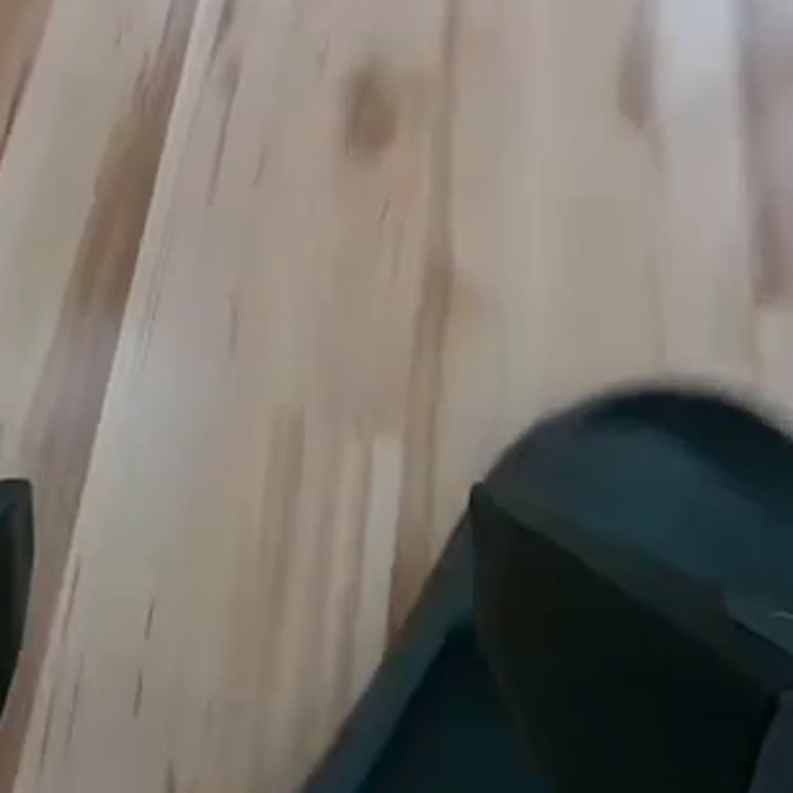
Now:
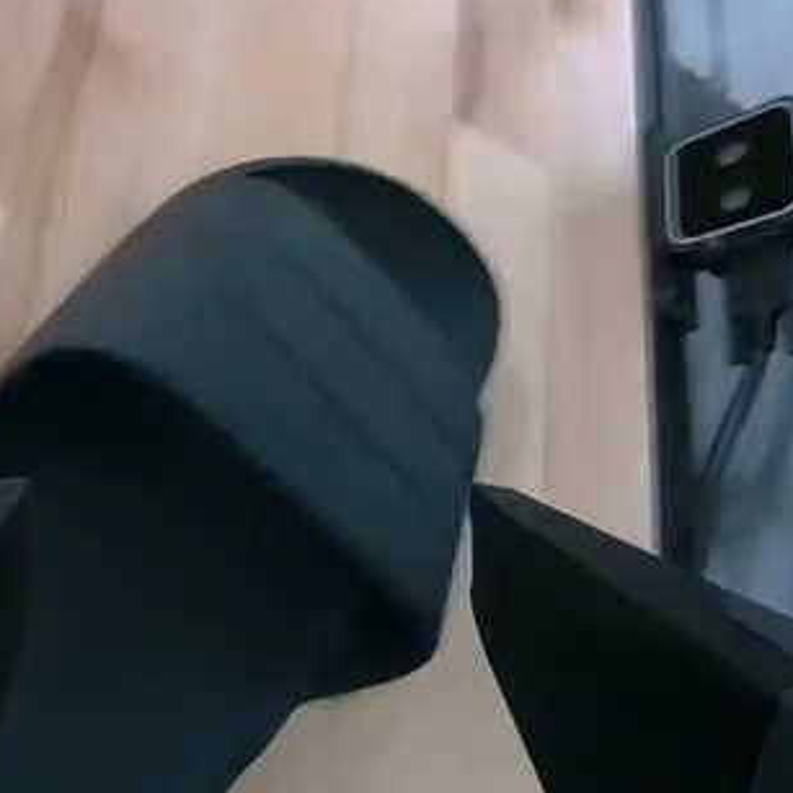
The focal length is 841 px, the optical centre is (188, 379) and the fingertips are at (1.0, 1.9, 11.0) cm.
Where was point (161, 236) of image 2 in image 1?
[523, 477]
